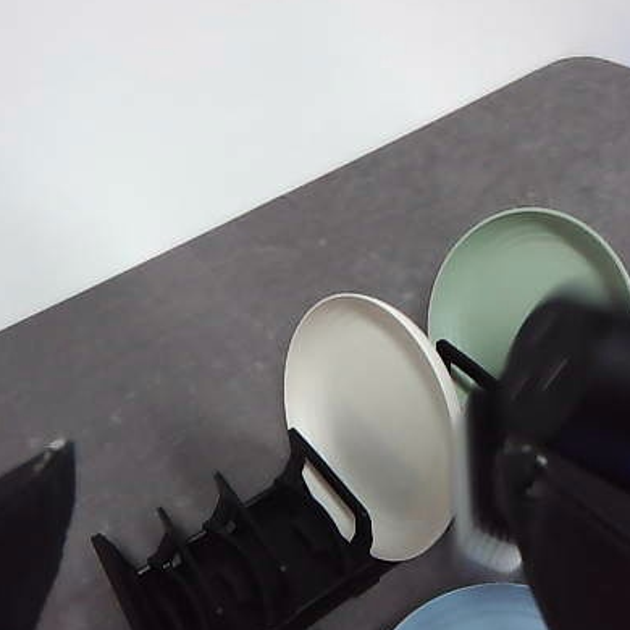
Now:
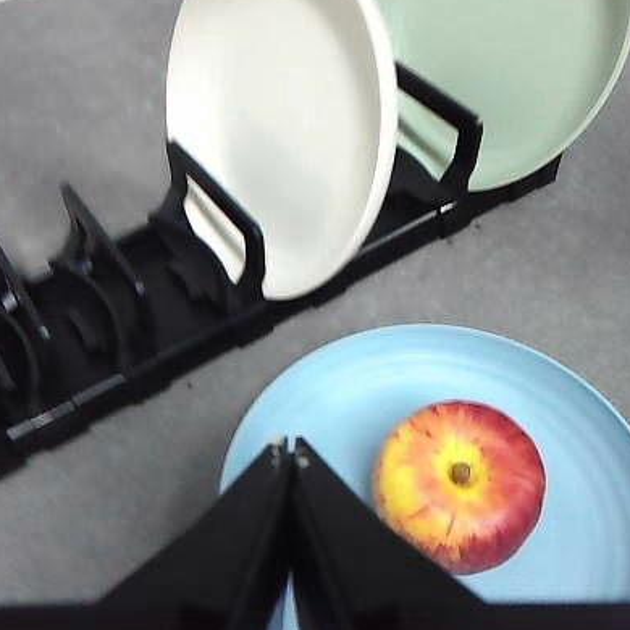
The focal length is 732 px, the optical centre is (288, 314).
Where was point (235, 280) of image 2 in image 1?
[347, 539]
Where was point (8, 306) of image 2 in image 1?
[175, 565]
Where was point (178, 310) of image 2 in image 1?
[305, 565]
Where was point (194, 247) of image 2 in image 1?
[311, 507]
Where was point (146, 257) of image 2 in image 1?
[273, 514]
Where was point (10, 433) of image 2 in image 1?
out of view
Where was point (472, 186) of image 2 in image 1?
hidden
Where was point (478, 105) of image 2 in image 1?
hidden
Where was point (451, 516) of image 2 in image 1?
out of view
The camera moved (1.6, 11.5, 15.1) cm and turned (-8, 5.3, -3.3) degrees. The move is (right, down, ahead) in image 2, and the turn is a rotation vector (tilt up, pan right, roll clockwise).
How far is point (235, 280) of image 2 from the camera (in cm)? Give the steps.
Match in image 1: (347, 539)
Lens distortion: small
Corrected for the turn = (347, 539) rotated by (8, -5.3, 3.3) degrees = (269, 432)
Parallax in y = 432 − 280 = 152 px
Pixels from centre = 432 − 314 = 118 px
Depth = (focal length × move down − pixels from centre × move ahead) ÷ parallax = (732 × 11.5 − 118 × 15.1) ÷ 152 = (8418 − 1781.8) ÷ 152 = 6636.2 ÷ 152 = 43.7 cm
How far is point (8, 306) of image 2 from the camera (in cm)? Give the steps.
Match in image 1: (175, 565)
Lens distortion: small
Corrected for the turn = (175, 565) rotated by (8, -5.3, 3.3) degrees = (99, 450)
Parallax in y = 450 − 306 = 144 px
Pixels from centre = 450 − 314 = 136 px
Depth = (focal length × move down − pixels from centre × move ahead) ÷ parallax = (732 × 11.5 − 136 × 15.1) ÷ 144 = (8418 − 2053.6) ÷ 144 = 6364.4 ÷ 144 = 44.2 cm
